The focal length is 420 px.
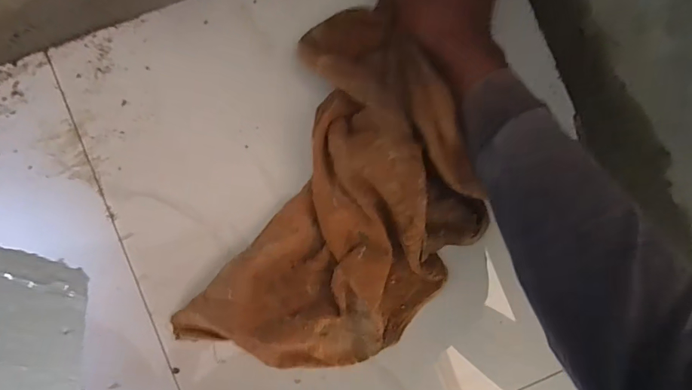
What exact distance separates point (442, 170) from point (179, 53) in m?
0.29

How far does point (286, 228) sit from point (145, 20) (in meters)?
0.26

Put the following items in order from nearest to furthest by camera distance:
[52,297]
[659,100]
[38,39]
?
1. [52,297]
2. [659,100]
3. [38,39]

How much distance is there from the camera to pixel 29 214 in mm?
417

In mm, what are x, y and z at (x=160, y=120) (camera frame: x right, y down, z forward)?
(-187, -75, 430)

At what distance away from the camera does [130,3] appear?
0.42 m

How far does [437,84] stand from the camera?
0.35 m

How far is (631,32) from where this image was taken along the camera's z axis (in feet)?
1.16

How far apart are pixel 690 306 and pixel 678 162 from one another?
0.608 feet

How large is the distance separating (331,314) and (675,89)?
1.130ft

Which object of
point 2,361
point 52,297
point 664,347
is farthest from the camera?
point 664,347

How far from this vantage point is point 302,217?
0.40 meters

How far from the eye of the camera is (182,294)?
16.46 inches

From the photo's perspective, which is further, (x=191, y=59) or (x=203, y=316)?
(x=191, y=59)

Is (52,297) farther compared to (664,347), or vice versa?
(664,347)

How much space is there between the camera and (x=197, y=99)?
1.414ft

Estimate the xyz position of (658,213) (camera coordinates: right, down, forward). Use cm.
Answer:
(29.7, 1.8, 40.0)

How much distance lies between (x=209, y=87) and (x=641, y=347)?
408 millimetres

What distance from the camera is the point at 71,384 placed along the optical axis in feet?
0.57

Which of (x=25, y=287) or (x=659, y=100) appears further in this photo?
(x=659, y=100)

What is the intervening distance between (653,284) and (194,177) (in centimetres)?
38.3

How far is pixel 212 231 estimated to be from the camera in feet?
1.39

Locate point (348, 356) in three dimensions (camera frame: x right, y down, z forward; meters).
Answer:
(0.003, 0.159, 0.414)
